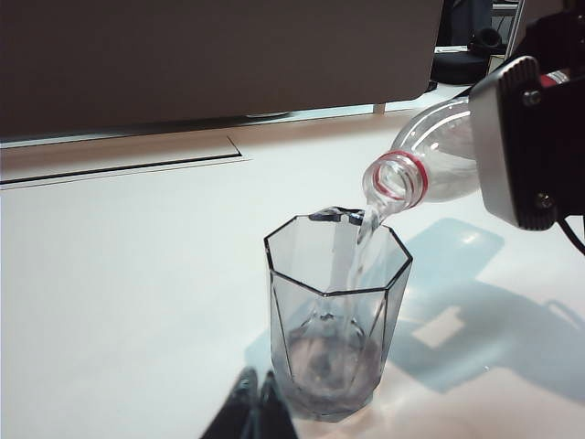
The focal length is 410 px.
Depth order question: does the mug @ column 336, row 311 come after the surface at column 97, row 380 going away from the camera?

no

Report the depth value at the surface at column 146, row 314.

12.8 in

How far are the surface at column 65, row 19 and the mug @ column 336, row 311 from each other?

22.2 in

